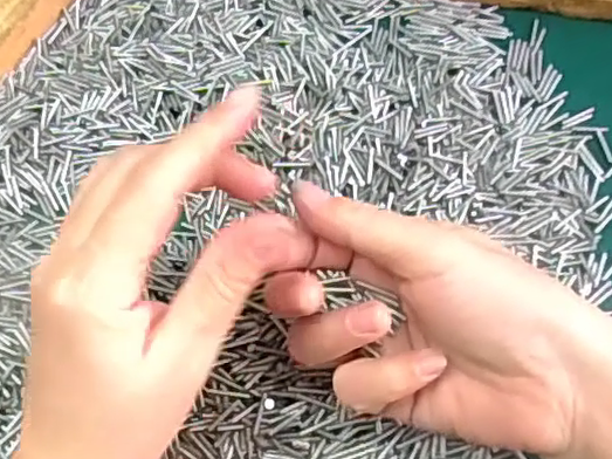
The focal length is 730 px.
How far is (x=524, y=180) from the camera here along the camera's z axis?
35.0cm

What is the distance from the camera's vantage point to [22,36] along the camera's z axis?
37.7 cm

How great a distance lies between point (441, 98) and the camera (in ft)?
1.20

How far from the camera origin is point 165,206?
21.1cm

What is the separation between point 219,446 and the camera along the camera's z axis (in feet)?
0.97

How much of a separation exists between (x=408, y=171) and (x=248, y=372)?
12.1cm

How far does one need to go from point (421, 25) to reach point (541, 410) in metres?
0.22

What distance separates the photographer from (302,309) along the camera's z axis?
0.800 ft

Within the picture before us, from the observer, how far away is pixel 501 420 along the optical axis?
0.25 metres

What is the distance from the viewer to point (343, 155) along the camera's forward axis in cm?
35.1

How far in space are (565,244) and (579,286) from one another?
0.066 feet

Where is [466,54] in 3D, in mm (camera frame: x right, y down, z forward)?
(81, -89, 379)

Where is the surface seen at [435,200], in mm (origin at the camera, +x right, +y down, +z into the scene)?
(58, -13, 338)

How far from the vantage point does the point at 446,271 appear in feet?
0.79

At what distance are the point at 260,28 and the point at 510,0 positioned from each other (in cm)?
13.2

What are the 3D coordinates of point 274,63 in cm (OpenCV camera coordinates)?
(-1.7, -8.6, 37.7)
